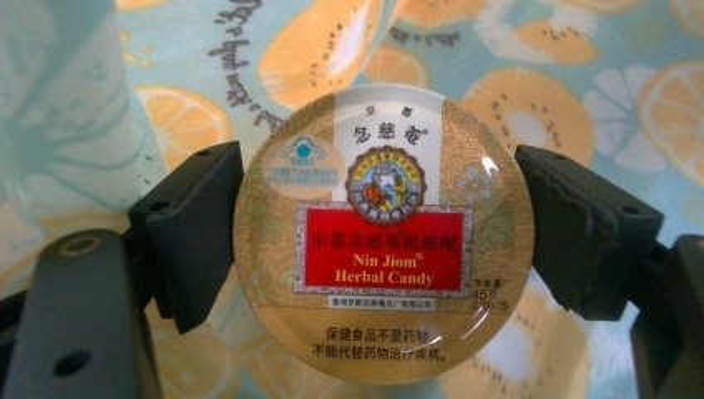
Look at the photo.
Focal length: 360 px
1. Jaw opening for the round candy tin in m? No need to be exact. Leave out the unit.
0.06
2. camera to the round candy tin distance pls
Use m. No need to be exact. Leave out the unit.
0.08
